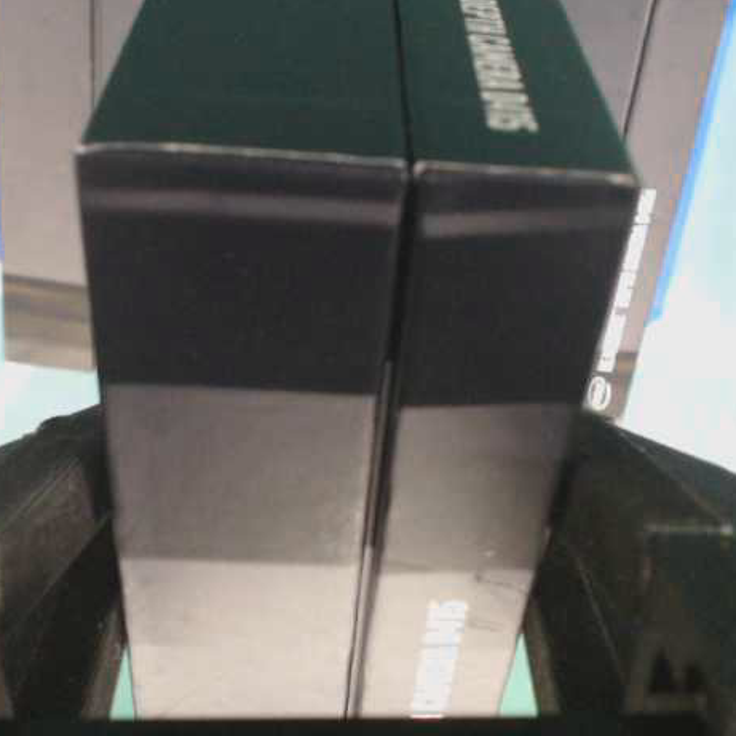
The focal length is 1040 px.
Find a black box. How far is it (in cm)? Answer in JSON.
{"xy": [243, 173], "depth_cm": 9.5}
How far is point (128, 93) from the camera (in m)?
0.100
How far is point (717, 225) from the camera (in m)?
0.396
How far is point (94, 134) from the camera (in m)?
0.094
